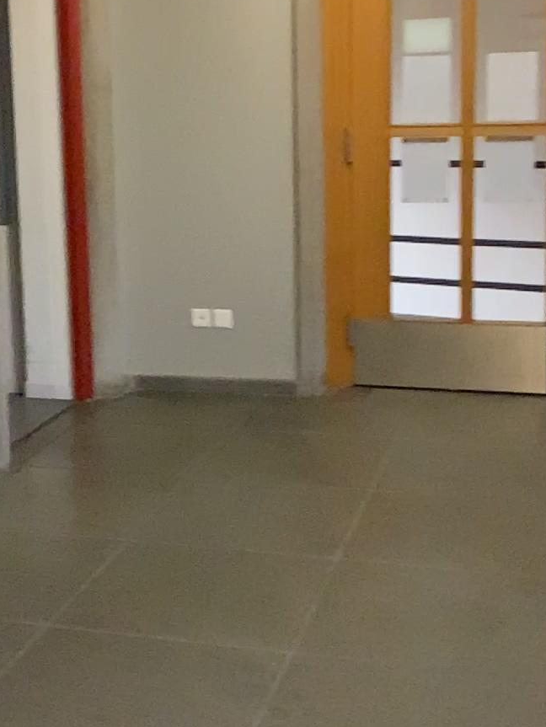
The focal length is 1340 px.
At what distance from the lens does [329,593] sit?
12.9 ft

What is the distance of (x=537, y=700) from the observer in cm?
329

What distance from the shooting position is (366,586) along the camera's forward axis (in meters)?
3.98

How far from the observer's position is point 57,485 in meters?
4.91

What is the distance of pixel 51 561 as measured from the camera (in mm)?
4174
